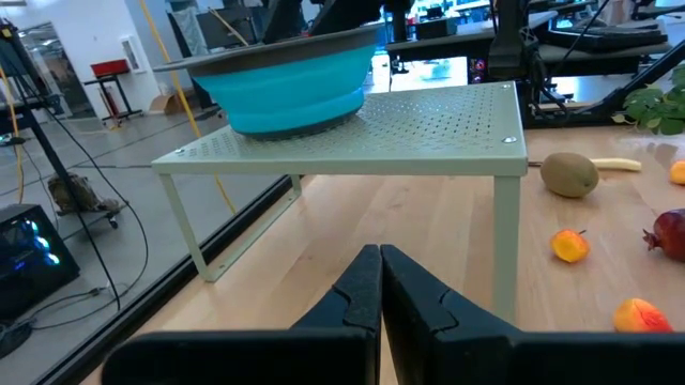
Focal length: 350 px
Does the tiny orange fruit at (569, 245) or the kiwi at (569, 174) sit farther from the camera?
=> the kiwi
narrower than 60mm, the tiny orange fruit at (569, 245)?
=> yes
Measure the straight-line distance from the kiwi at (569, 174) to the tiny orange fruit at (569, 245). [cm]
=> about 13.2cm
